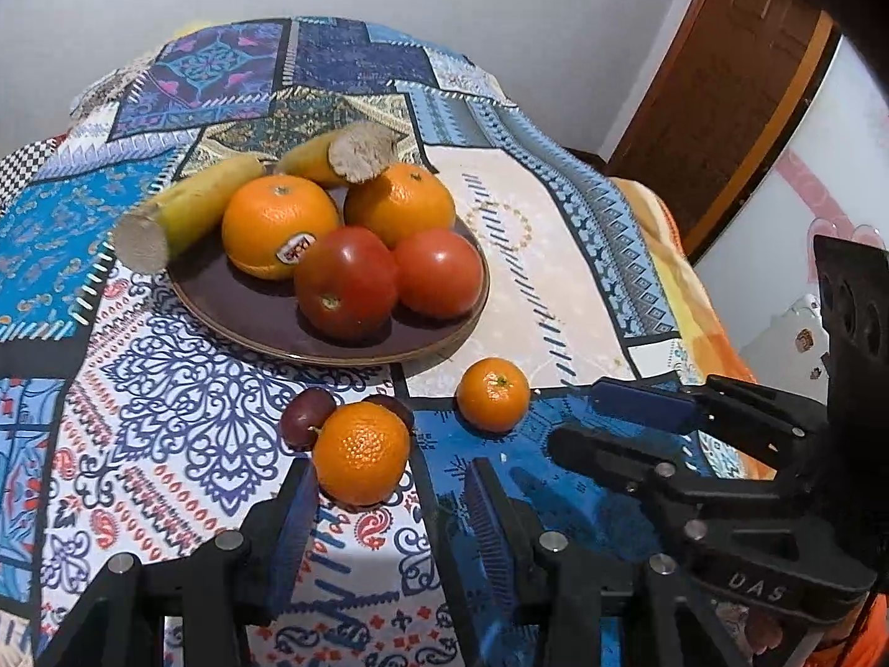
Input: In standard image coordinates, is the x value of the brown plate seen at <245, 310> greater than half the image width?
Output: No.
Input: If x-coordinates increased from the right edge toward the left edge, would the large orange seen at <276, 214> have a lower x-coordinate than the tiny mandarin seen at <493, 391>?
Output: No.
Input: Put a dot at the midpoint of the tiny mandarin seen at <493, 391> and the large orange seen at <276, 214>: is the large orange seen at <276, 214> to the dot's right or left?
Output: Left.
